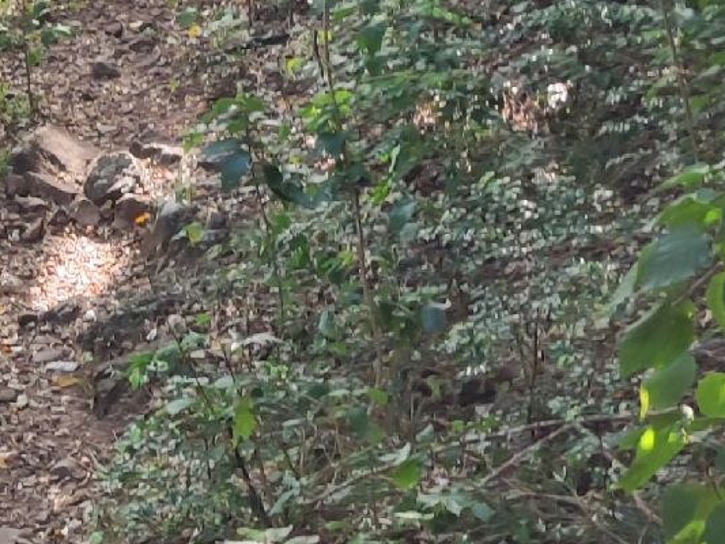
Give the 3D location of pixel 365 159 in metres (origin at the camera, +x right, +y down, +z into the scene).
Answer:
(0.00, -0.29, 4.98)

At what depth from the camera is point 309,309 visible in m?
5.29

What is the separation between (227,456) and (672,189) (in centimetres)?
139

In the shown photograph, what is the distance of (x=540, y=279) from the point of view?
4.69m

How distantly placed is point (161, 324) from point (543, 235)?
5.12 feet

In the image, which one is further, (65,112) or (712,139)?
(65,112)

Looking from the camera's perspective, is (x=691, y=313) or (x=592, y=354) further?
(x=592, y=354)

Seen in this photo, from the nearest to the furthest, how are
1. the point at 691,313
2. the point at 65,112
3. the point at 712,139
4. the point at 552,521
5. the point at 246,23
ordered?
1. the point at 691,313
2. the point at 552,521
3. the point at 712,139
4. the point at 246,23
5. the point at 65,112

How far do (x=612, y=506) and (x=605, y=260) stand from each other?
50.2 inches

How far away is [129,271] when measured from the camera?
6500 millimetres

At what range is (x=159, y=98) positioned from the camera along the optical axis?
8012 mm

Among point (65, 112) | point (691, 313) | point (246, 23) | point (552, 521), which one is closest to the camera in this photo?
point (691, 313)

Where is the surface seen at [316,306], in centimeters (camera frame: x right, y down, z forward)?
(-13, 10, 532)

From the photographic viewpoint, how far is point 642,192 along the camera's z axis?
558 cm

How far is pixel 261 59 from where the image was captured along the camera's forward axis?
7.91 m

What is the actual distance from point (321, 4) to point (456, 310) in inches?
37.1

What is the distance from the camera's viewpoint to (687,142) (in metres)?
4.83

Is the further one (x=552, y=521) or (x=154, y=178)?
(x=154, y=178)

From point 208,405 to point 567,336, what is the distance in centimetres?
87

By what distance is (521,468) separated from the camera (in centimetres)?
408

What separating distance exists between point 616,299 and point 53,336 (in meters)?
4.29

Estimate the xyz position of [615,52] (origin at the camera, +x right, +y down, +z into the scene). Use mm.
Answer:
(667, -593, 5248)

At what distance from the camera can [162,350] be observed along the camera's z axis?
15.6ft
